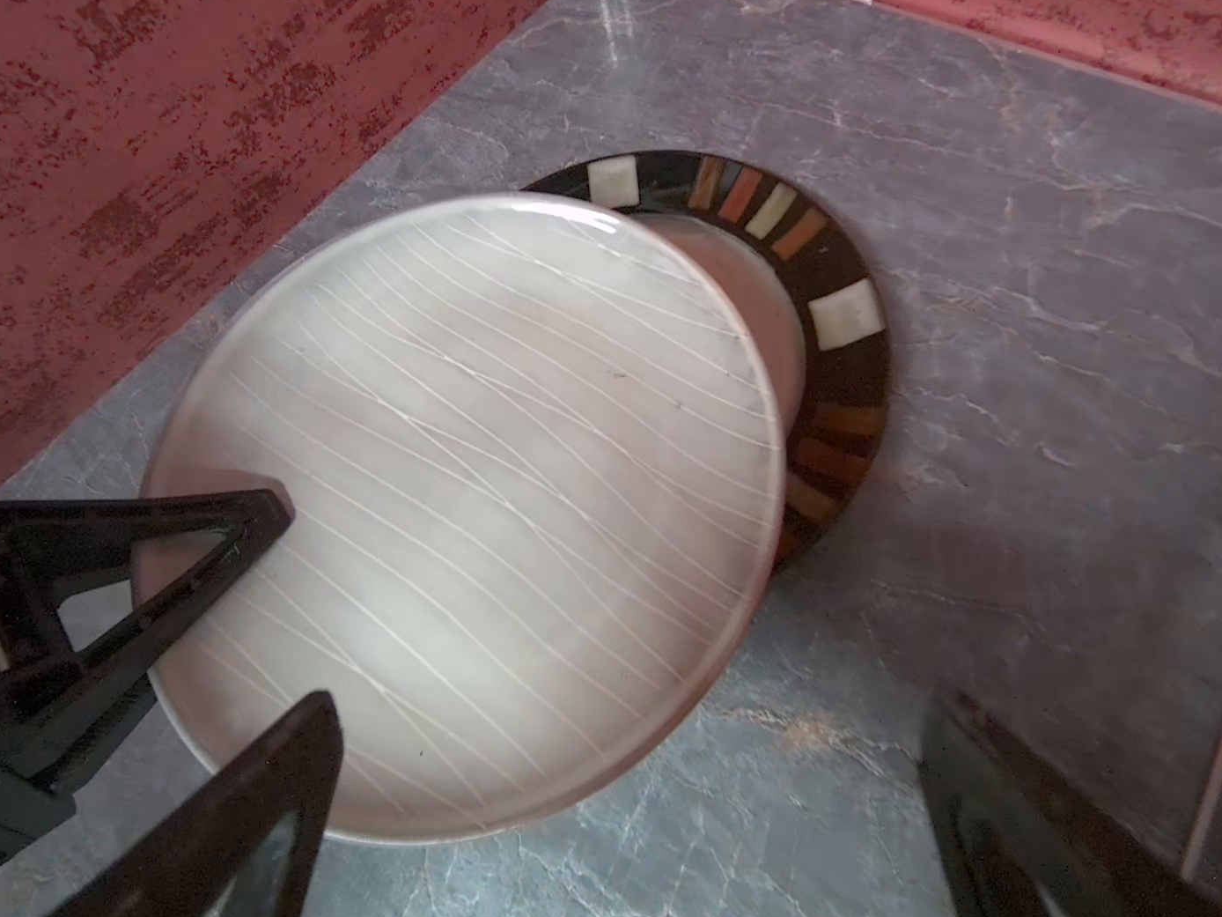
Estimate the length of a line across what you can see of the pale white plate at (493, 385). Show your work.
True size ≈ 19.8 cm
Opposite edges: (450, 202), (480, 833)
Size in the image = √((480 − 450)² + (833 − 202)²) = 632 px
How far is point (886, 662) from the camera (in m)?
0.218
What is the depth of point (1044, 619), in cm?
21.6
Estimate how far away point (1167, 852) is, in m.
0.183
